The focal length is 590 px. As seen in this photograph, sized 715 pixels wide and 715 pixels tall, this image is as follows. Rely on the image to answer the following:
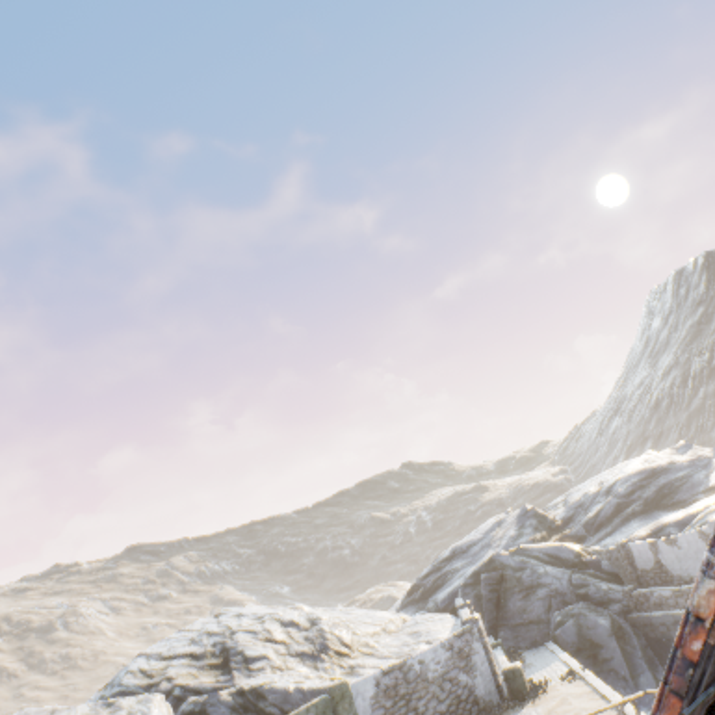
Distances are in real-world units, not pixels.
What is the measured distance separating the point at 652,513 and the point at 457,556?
524 inches

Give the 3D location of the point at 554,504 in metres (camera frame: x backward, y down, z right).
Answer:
(-46.29, 12.04, 16.15)

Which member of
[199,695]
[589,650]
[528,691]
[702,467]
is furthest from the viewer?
[702,467]

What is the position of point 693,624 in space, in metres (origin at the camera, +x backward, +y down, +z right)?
(-2.42, 1.18, 1.47)

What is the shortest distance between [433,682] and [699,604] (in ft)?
68.6

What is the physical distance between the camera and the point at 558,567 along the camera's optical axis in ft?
102

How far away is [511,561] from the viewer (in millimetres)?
31995

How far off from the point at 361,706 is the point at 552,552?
656 inches

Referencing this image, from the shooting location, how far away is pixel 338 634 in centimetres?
2847

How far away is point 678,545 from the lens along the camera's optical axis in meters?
25.5

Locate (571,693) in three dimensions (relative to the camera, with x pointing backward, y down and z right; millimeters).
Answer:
(-19752, 11669, 7472)

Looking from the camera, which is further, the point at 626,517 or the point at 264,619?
the point at 626,517

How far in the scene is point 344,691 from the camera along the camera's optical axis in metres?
19.0

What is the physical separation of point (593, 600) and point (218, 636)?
18267mm

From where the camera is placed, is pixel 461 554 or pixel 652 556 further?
pixel 461 554

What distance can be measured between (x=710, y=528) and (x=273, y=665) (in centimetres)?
1931

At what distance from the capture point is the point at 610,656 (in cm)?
2617

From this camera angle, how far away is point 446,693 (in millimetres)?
20555

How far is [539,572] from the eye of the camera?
30650 millimetres

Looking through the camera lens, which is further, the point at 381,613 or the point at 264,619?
the point at 381,613

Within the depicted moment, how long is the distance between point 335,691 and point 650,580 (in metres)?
17.2

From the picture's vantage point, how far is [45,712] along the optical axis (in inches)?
854

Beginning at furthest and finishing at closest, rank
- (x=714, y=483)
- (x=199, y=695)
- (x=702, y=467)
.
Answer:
(x=702, y=467)
(x=714, y=483)
(x=199, y=695)
